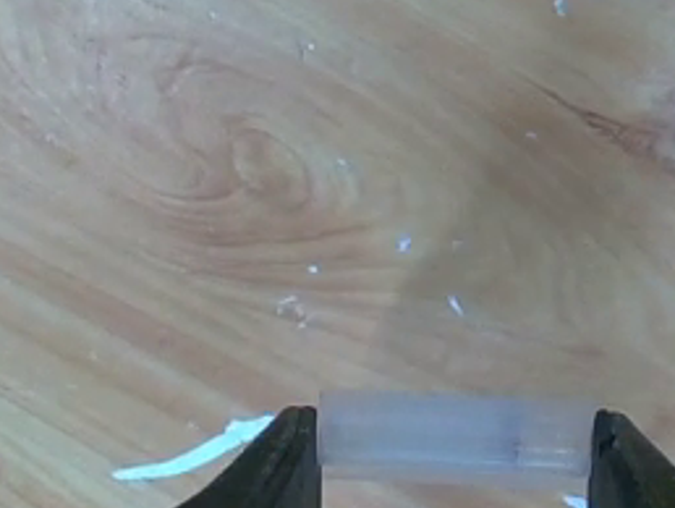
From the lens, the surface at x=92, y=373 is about 19 cm away.
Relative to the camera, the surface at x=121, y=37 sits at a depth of 16 cm.
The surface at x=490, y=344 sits 17 cm from the camera.
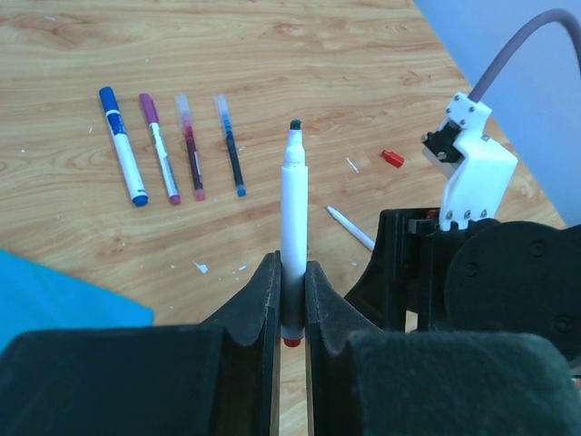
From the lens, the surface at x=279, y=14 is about 57 cm away.
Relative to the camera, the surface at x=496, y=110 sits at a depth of 72 cm.
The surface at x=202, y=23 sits 50 cm from the camera.
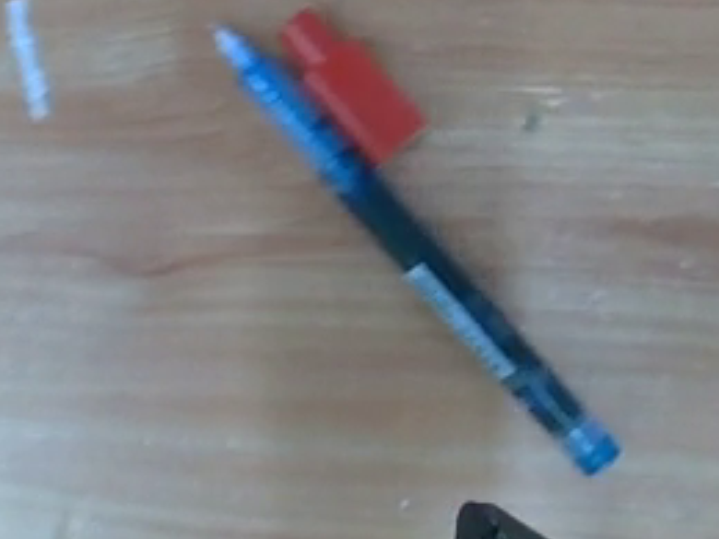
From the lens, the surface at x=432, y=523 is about 24 cm away.
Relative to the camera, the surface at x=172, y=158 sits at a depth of 23 cm.
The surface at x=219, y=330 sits 23 cm from the camera.
